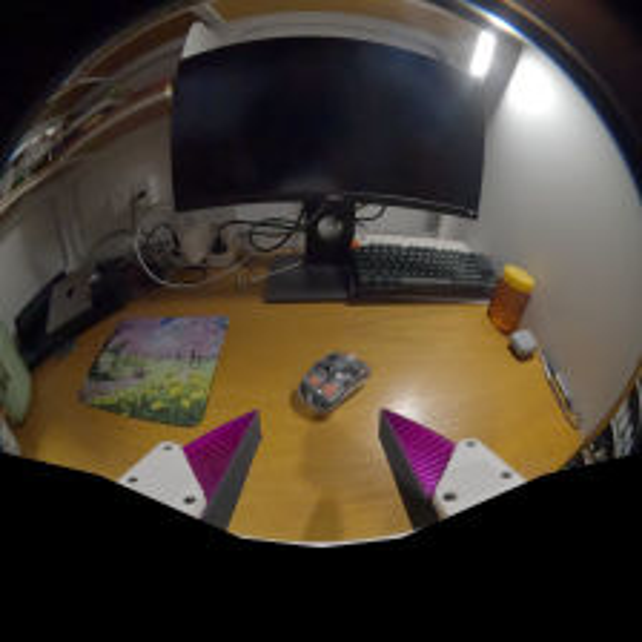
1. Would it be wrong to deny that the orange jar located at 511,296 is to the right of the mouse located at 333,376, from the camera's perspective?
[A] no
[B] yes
[B] yes
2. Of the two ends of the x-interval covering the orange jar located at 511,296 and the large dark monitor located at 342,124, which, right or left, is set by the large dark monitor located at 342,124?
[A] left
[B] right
[A] left
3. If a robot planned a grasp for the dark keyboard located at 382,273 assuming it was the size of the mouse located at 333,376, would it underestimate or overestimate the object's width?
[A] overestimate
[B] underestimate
[B] underestimate
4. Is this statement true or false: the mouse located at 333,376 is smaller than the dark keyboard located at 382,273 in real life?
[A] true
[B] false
[A] true
